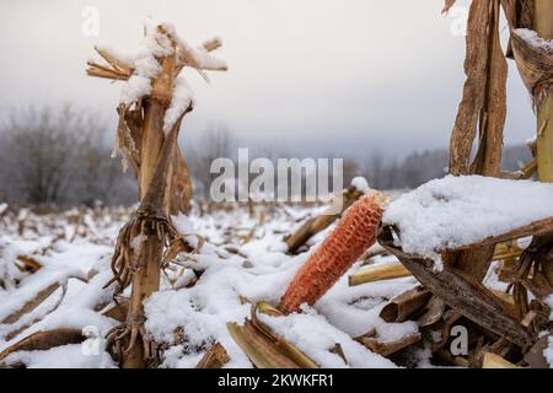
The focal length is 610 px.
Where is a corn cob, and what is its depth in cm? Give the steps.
Position in the image: (336, 253)
Edge pixels: (285, 312), (384, 195)
Span in pixels = √((384 − 285)² + (312 − 195)²) = 153 px
Actual span ≈ 15.7 cm
Distance from the camera = focal length × actual span ÷ span in pixels = 610 × 15.7 ÷ 153 = 62.6 cm
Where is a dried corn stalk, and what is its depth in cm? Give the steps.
Position in the image: (151, 171)
Edge pixels: (134, 367), (164, 23)
Span in pixels = √((164 − 134)² + (367 − 23)²) = 345 px
Actual span ≈ 39.6 cm
Distance from the camera = focal length × actual span ÷ span in pixels = 610 × 39.6 ÷ 345 = 70.0 cm
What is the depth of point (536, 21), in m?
0.613
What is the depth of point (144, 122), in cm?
71.3
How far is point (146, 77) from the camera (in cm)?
69.5
